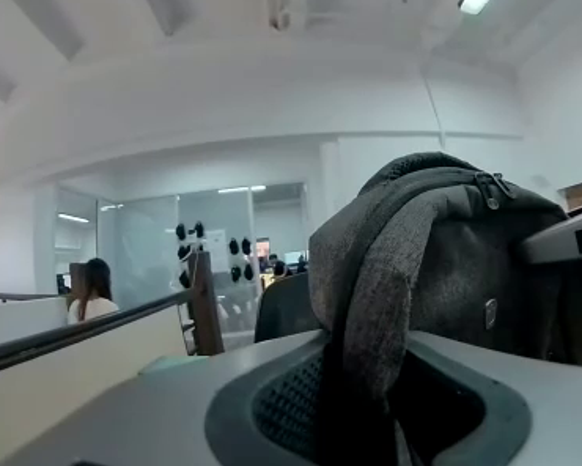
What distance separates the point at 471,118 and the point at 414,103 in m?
0.683

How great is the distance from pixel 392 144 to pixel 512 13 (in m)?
2.007

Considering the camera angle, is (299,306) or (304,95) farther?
(304,95)

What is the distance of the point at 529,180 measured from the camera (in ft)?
5.717

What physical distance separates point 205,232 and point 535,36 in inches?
204.77

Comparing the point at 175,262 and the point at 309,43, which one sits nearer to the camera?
the point at 309,43

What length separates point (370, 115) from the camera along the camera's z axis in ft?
6.179

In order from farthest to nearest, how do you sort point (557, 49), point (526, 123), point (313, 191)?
1. point (313, 191)
2. point (526, 123)
3. point (557, 49)

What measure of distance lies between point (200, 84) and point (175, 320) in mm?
1959

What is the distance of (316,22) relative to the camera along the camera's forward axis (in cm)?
190.0

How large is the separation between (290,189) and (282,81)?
232.8cm

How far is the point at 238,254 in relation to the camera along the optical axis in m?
3.832

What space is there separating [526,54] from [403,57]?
64.10 inches

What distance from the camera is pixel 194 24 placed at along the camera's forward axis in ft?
6.612

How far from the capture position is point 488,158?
1.811 meters

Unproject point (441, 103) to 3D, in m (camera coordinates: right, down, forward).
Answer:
(1.443, -1.323, 1.845)

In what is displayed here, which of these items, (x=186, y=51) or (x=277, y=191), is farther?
(x=277, y=191)

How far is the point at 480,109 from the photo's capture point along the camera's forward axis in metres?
1.809

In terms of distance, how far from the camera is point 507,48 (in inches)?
59.64

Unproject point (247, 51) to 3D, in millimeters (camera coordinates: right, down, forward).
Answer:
(-515, -1724, 2000)

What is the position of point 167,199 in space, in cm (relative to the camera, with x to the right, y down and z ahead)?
(-207.6, -52.8, 395.9)

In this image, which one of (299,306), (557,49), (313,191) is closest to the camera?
(299,306)

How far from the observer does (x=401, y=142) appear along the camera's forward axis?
6.182 feet
